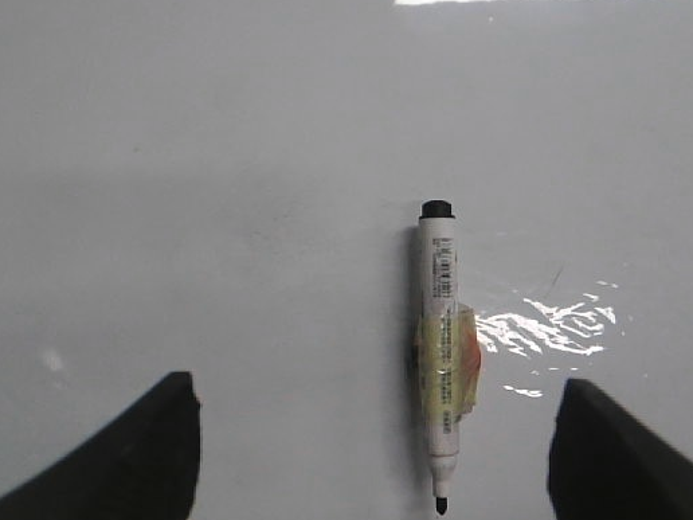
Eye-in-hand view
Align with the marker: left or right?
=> Right.
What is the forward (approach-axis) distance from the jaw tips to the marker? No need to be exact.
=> 145 millimetres.
